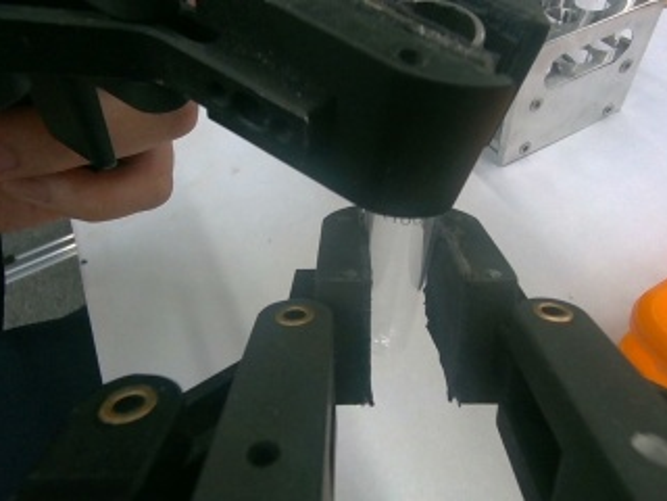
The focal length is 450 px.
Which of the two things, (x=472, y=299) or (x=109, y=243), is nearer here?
(x=472, y=299)

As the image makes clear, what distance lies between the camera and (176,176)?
30.6 cm

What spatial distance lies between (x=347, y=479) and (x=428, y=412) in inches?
1.66

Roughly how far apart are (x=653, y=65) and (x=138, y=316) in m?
0.385

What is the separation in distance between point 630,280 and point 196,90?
22.3 cm

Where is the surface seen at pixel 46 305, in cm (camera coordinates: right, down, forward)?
(-69.9, 13.5, 115.2)

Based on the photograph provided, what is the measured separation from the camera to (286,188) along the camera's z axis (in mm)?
284

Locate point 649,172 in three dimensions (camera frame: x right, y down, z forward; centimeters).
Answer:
(18.6, -4.6, 25.3)

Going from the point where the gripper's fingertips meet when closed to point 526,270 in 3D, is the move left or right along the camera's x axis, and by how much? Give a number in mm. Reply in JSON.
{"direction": "right", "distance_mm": 82}

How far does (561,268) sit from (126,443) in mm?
218

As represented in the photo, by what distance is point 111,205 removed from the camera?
0.464 feet

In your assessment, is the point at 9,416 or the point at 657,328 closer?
the point at 657,328

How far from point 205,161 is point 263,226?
0.078 m

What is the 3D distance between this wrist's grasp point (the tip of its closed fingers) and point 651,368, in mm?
115

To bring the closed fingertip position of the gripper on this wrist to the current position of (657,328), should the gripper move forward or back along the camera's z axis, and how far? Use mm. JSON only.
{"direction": "forward", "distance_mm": 35}

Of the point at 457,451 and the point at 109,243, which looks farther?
the point at 109,243

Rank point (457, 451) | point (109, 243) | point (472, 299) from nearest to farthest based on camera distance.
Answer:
point (472, 299) < point (457, 451) < point (109, 243)

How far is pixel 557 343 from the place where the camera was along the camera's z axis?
0.064 meters

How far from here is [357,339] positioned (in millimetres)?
79

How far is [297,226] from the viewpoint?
0.264m

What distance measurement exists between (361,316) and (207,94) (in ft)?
0.139

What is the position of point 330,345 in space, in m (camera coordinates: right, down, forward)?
(0.000, 0.014, 0.066)

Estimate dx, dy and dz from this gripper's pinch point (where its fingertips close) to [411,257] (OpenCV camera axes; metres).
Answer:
(-0.001, -0.005, -0.022)

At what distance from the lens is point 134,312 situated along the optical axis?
0.242 m

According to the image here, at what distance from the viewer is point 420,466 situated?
175mm

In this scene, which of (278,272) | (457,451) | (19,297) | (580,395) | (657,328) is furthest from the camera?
(19,297)

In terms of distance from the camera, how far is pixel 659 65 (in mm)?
315
